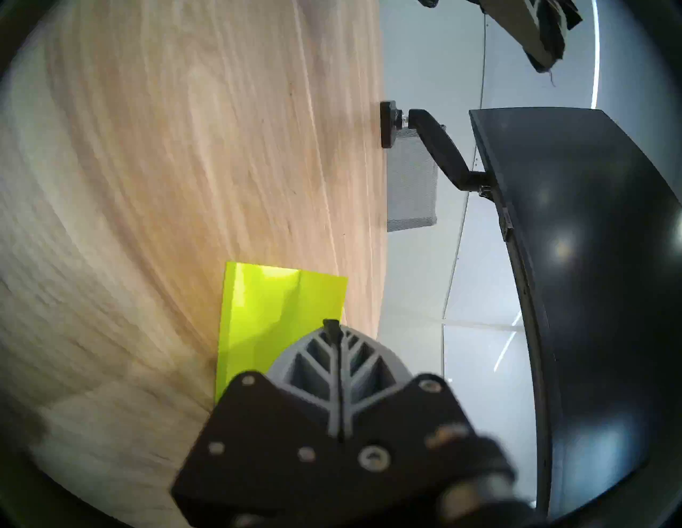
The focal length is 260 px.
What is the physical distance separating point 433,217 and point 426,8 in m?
1.270

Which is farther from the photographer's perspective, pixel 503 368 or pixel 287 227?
pixel 503 368

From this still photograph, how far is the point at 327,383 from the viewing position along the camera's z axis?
0.080 m

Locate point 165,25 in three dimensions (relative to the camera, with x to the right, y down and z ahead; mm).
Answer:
(-55, -75, 60)

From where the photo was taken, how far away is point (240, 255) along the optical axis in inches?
4.59

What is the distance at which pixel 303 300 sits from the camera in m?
0.143

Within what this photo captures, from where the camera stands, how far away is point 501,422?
89.24 inches

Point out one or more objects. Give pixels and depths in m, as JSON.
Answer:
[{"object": "monitor", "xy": [591, 258], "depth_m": 0.274}, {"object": "sticky note", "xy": [273, 306], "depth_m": 0.128}]

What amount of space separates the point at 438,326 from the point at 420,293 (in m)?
0.499

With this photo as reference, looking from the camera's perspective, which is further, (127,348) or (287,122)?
(287,122)

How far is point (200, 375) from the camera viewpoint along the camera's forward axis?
0.096m

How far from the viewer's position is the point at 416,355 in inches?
102.79

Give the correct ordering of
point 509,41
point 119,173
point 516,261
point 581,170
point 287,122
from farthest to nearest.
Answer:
point 509,41 > point 581,170 > point 516,261 > point 287,122 > point 119,173

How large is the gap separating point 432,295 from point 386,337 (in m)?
0.659

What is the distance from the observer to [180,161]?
80 mm

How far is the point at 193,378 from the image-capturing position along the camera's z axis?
0.093 meters

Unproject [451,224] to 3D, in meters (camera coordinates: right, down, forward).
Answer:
(0.908, -0.322, 2.098)

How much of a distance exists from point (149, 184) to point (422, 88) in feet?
6.339
